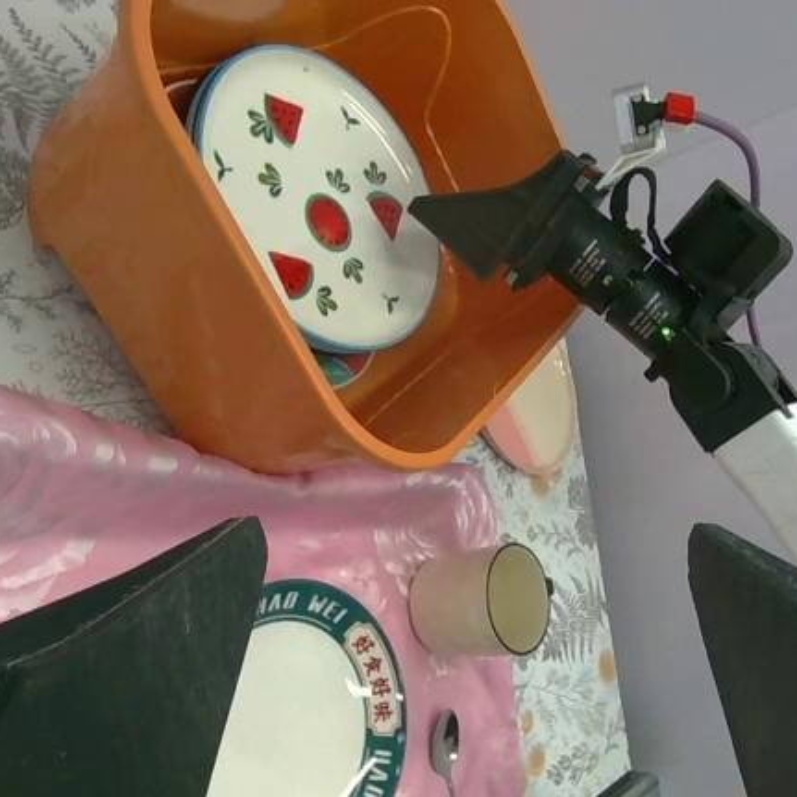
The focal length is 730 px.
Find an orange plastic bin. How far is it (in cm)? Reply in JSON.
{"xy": [128, 204], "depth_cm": 33.9}
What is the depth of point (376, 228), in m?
0.53
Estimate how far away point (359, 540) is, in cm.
56.2
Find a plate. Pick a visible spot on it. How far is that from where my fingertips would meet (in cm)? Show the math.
Where the fingertips would meet: pixel (474, 538), depth ~ 14.9 cm
Plate: pixel (317, 174), depth ~ 49.4 cm
Ahead = object depth - fingertip depth = 49.4 - 14.9 = 34.5 cm
Right of the fingertips ~ -11.1 cm
Down from the fingertips ~ -20.7 cm
Total distance = sqrt(ahead**2 + right**2 + down**2) = sqrt(34.5**2 + (-11.1)**2 + (-20.7)**2) = 41.7 cm
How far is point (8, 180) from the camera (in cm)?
40.4
